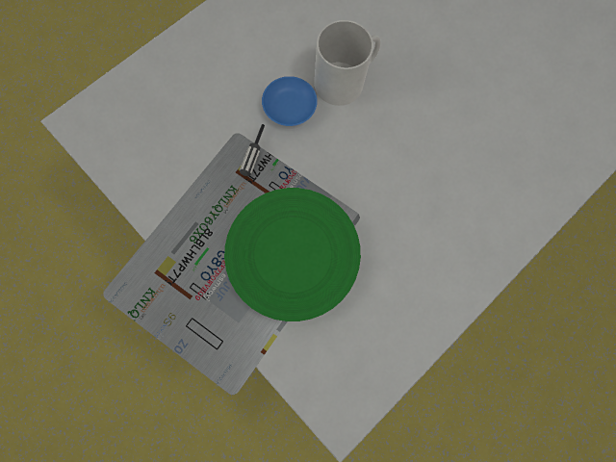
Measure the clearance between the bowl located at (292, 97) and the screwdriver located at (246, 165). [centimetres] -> 1.5
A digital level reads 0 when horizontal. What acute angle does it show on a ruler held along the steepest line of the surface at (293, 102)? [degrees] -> 0
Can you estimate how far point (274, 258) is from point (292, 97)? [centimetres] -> 31.4
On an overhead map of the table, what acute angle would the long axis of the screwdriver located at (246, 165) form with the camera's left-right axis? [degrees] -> 72
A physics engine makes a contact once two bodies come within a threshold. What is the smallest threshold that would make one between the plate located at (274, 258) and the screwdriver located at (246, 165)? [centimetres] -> 4.9
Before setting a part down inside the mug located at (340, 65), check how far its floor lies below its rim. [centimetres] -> 11.3
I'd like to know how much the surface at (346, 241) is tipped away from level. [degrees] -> 22
